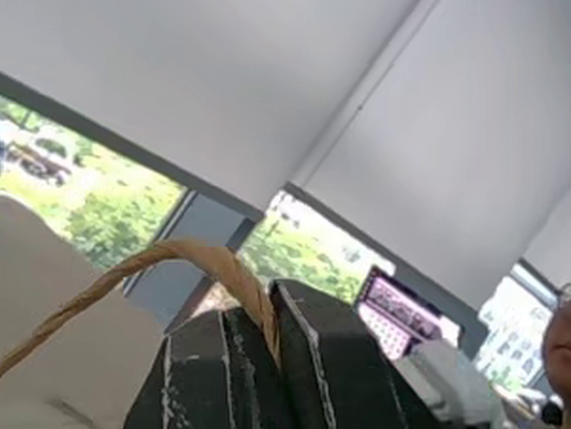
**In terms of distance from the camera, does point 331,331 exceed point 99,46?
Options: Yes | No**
No

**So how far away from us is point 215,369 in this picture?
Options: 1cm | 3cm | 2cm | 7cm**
7cm

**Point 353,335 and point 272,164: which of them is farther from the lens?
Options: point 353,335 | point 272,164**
point 272,164

